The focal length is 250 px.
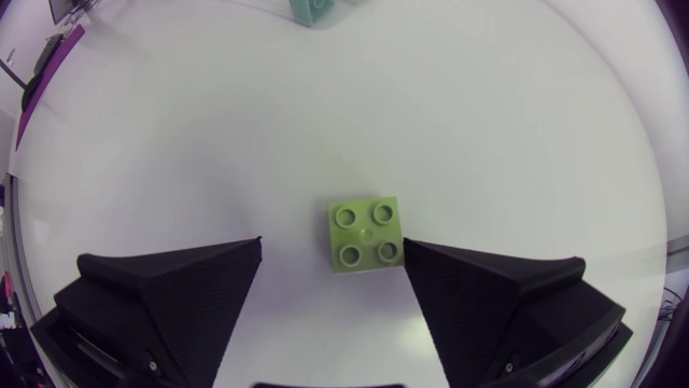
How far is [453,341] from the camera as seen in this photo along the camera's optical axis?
60 mm

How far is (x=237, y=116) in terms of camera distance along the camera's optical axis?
14.5 centimetres

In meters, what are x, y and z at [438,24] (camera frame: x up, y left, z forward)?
(0.141, -0.093, 0.173)

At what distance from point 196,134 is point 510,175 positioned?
21.0 centimetres

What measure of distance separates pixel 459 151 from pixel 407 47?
0.293 feet

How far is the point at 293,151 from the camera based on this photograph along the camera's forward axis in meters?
0.137

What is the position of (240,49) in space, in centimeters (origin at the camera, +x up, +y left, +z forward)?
(10.5, 7.5, 16.4)

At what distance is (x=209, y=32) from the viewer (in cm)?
17.4

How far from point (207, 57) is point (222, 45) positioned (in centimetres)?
1.6

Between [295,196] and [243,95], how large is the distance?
0.261 ft

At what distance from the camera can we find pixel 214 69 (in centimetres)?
15.9

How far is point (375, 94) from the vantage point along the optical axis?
14.8 centimetres

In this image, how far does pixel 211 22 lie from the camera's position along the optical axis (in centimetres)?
17.9

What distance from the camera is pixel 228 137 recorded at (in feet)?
0.461

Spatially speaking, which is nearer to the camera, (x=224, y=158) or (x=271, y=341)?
(x=271, y=341)

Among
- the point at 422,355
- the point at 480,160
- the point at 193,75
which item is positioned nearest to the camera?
the point at 422,355

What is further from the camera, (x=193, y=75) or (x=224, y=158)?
(x=193, y=75)

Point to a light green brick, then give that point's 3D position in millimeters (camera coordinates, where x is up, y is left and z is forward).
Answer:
(366, 234), at (-23, -14, 106)
